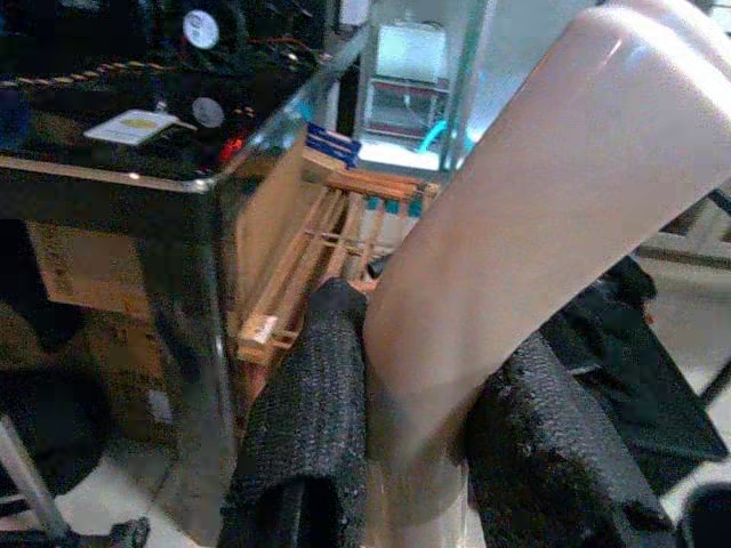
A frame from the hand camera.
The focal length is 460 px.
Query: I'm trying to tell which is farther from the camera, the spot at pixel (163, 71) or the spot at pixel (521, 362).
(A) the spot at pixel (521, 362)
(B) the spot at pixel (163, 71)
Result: (B)
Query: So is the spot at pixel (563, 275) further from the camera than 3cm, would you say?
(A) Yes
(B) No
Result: (A)
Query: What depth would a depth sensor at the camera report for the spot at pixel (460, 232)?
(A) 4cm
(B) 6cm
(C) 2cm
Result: (B)
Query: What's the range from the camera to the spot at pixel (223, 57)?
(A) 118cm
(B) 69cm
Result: (B)
